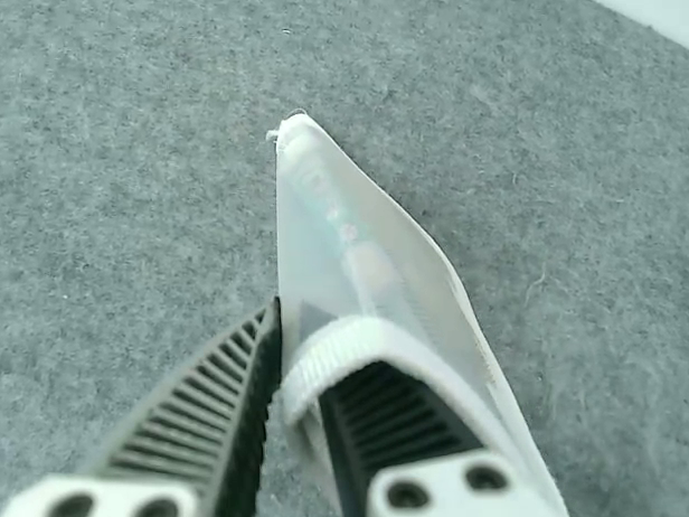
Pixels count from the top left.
1. Tell me which of pixel (x=271, y=476) and pixel (x=188, y=431) is more distant from the lens.
pixel (x=271, y=476)
2. Tell me which of pixel (x=468, y=103) and pixel (x=7, y=488) is more distant from the lens.
pixel (x=468, y=103)
3. Tell me which of pixel (x=204, y=487) and pixel (x=211, y=191) is more distant from the lens.
pixel (x=211, y=191)
4. What's the depth to pixel (x=313, y=44)?
32.9 cm
